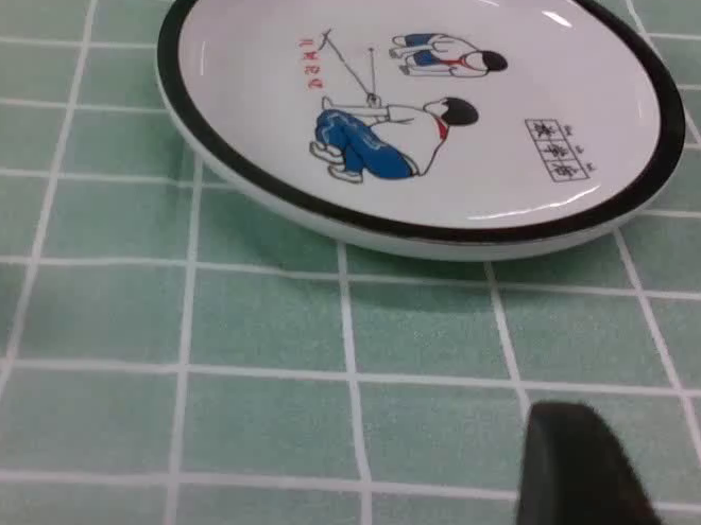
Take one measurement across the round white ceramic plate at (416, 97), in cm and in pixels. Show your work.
Physical span ~ 18.9 cm
Edges: (156, 50), (682, 148)
Apparent span = sqrt((682 - 156)**2 + (148 - 50)**2) = 535 px
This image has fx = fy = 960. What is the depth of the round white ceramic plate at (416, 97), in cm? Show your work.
Distance = focal length * physical span / apparent span = 960 * 18.9 / 535 = 33.9 cm
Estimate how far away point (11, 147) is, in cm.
33.4
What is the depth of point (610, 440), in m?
0.099
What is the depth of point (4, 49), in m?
0.375
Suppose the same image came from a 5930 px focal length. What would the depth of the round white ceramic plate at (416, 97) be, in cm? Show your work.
Distance = focal length * physical span / apparent span = 5930 * 18.9 / 535 = 209.5 cm
